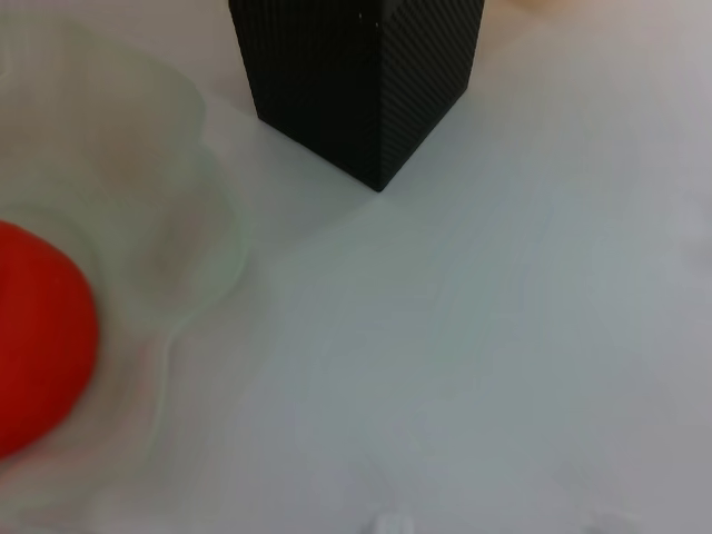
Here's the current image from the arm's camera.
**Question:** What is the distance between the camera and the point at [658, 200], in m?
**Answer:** 0.291

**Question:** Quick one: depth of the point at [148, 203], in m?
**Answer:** 0.299

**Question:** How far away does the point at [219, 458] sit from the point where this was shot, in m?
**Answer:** 0.254

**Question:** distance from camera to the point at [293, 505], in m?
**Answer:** 0.246

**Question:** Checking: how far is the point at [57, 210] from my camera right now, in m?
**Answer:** 0.299

